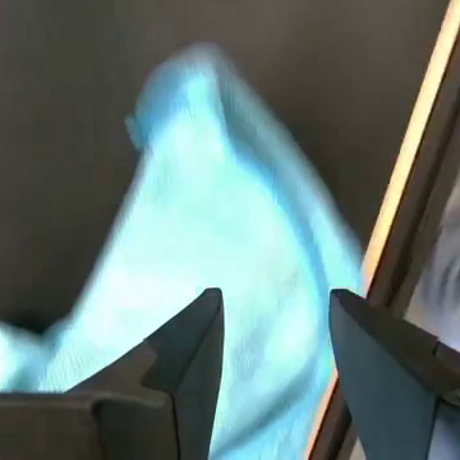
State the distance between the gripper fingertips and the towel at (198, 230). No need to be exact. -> 75 mm
